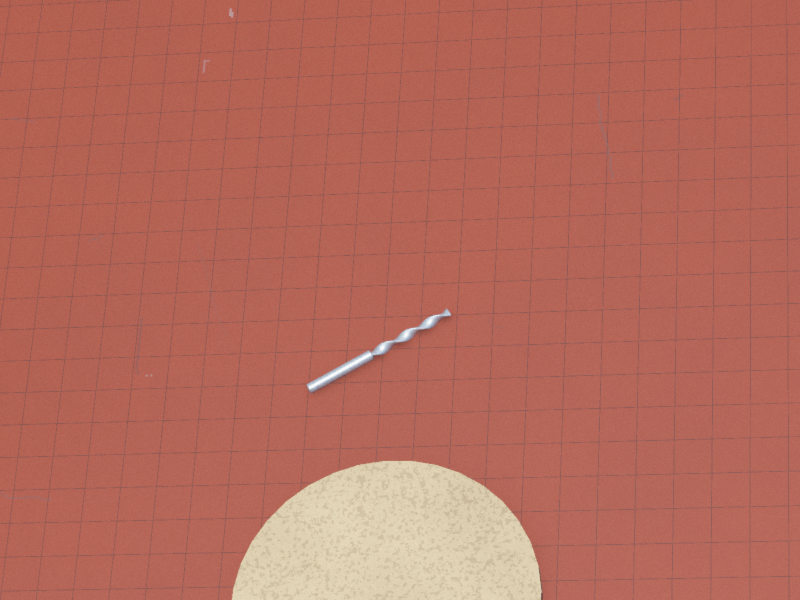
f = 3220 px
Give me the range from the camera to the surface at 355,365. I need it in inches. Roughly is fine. 41 inches
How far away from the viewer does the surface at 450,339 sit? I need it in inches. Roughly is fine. 41 inches
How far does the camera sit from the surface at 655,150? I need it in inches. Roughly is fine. 42 inches
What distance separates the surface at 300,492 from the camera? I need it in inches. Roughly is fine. 40 inches
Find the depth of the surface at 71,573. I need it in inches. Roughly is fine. 40 inches
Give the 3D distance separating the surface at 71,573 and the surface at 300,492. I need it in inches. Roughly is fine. 3 inches
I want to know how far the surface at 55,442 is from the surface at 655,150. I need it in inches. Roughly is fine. 9 inches
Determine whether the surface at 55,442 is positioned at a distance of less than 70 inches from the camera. yes
